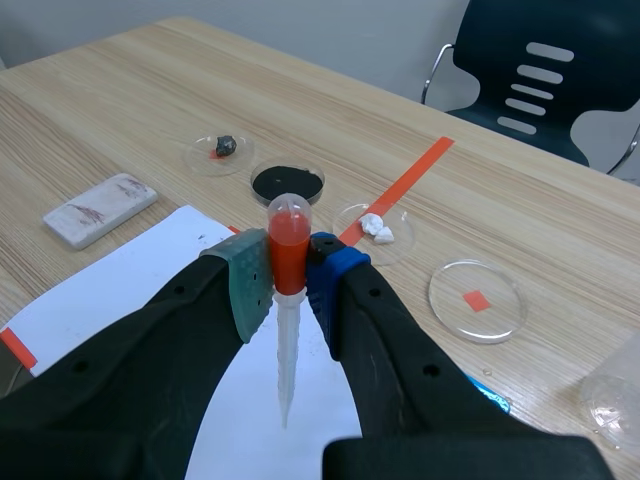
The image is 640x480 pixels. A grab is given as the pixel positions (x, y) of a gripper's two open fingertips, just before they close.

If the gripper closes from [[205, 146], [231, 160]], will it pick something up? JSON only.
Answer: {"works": false, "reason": "slips"}

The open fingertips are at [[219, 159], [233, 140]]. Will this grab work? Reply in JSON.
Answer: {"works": true}

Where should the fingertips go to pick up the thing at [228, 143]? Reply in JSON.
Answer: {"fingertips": [[208, 151], [244, 146]]}

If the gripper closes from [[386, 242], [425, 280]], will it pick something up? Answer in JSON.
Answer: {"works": false, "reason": "finger_hits_object"}

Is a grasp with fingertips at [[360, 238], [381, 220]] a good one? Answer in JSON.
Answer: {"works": true}

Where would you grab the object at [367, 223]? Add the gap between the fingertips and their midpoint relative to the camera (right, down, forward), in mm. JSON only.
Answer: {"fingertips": [[359, 240], [389, 224]], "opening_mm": 43, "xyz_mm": [53, -6, 428]}

